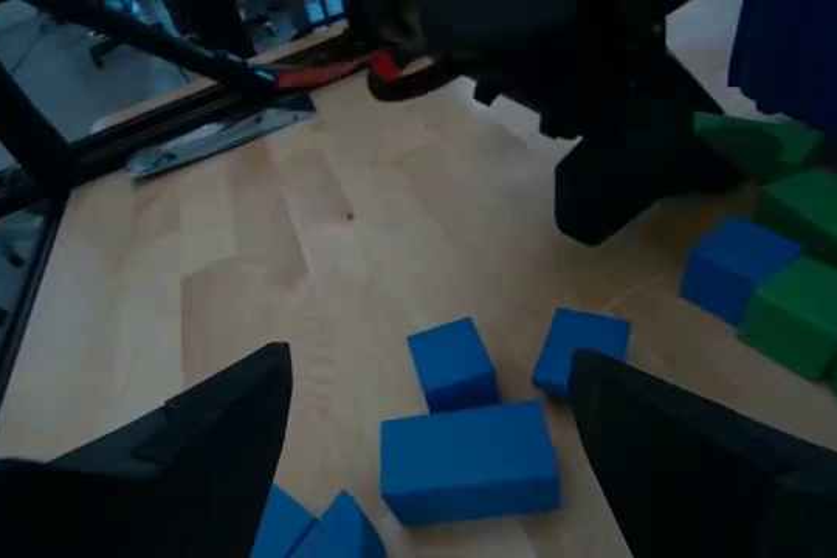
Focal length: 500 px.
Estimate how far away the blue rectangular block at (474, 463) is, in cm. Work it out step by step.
Real size ≈ 6.0 cm
Endpoints: (379, 474), (555, 454)
Size in pixels = √((555 − 379)² + (474 − 454)²) = 177 px
Distance from the camera = focal length × real size ÷ size in pixels = 500 × 6.0 ÷ 177 = 16.9 cm
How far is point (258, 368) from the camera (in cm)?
9.2
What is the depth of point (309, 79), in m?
0.513
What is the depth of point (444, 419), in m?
0.186
